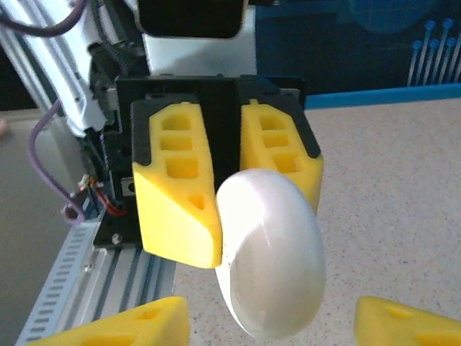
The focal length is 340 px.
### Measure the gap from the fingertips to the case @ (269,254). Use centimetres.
2.1 cm

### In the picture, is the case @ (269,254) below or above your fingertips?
above

